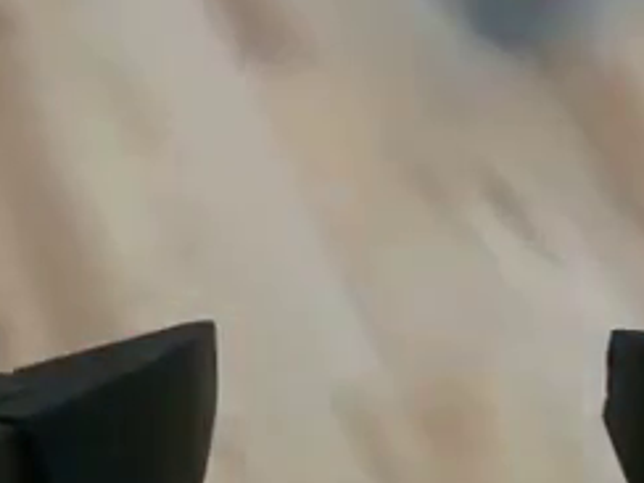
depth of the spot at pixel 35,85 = 415 mm.
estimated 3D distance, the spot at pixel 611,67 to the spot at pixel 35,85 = 273 mm.
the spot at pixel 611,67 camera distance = 387 mm.
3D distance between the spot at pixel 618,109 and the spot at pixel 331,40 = 136 mm.
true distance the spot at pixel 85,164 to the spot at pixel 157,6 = 87 mm.
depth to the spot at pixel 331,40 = 405 mm.
